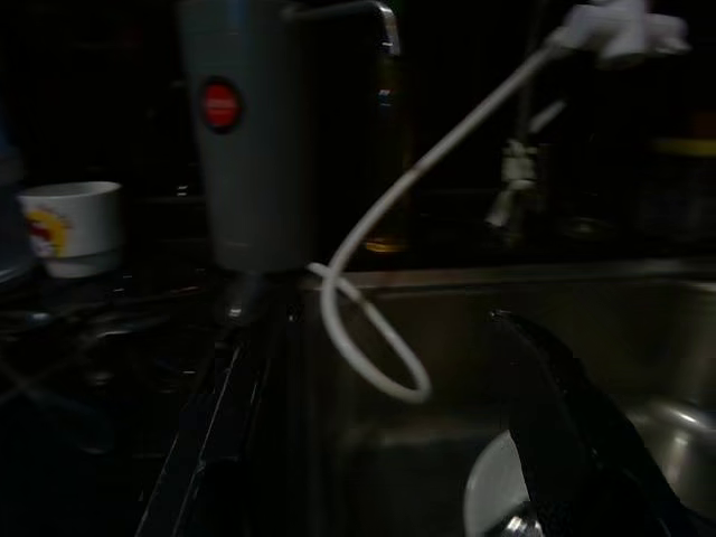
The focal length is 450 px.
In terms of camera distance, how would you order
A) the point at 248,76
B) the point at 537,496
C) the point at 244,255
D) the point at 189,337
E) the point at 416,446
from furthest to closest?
the point at 416,446
the point at 244,255
the point at 248,76
the point at 189,337
the point at 537,496

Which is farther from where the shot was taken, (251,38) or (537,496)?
(251,38)

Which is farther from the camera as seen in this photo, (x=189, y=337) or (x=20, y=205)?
(x=20, y=205)

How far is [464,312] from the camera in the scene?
0.47 m

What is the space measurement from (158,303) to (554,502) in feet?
1.15

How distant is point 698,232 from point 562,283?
0.659 ft

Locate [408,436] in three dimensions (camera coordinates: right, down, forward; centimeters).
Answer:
(5.4, 19.3, 48.7)

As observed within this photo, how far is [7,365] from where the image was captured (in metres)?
0.27

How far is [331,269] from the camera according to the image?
38.3cm

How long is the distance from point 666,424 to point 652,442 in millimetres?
30

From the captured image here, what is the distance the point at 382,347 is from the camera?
0.45 m

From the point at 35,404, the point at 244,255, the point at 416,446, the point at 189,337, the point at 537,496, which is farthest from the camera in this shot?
the point at 416,446

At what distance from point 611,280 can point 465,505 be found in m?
0.28

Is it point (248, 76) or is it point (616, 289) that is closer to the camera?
point (248, 76)

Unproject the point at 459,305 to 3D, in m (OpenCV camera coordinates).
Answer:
(0.104, 0.049, 0.472)

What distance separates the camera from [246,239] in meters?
0.42

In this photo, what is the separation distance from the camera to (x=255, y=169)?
0.40 meters

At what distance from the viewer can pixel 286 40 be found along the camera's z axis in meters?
0.37

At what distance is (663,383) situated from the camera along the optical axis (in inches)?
20.35

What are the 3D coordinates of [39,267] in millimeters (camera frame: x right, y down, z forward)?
(-301, 9, 424)

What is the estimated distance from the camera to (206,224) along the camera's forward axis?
20.42 inches

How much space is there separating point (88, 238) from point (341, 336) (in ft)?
0.84

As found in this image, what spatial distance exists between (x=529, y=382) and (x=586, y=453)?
0.82 inches
